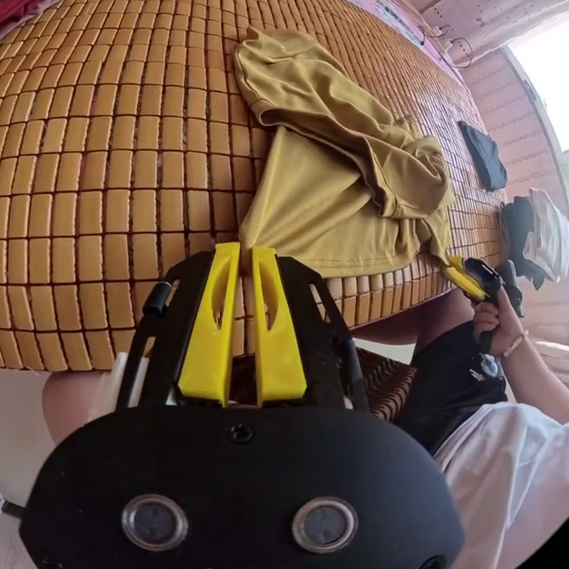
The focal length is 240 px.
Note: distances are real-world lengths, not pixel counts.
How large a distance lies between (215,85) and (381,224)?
25.3 cm

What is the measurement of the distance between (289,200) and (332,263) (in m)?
0.082

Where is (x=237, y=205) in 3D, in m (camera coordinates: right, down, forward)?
(-0.042, -0.071, 0.206)

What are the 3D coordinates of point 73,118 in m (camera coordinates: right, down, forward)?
(-0.187, -0.142, 0.124)

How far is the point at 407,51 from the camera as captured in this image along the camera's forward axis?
0.455m

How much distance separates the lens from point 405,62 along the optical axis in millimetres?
430

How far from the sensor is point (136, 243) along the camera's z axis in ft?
0.537

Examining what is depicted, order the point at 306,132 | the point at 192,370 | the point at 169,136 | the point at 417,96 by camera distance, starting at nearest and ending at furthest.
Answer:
1. the point at 192,370
2. the point at 169,136
3. the point at 306,132
4. the point at 417,96

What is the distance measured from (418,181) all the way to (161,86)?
33.9 centimetres

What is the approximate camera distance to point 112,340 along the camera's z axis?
0.161 m

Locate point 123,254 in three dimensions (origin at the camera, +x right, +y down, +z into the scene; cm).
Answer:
(-12.5, -2.0, 16.0)

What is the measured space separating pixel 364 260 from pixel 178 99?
266 millimetres

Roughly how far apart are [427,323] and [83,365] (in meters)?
0.579

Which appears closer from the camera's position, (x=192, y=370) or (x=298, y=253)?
(x=192, y=370)

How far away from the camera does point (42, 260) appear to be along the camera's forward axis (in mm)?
126

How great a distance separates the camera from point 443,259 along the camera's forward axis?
0.367 metres

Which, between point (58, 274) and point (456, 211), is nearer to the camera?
point (58, 274)

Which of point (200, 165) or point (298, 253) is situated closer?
point (200, 165)

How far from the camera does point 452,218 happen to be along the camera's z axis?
0.427 meters

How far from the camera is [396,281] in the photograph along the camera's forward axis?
1.031 ft

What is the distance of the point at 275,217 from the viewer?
0.711 ft

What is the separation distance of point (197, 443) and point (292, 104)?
30.1 centimetres

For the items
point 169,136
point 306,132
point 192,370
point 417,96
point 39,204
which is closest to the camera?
point 192,370
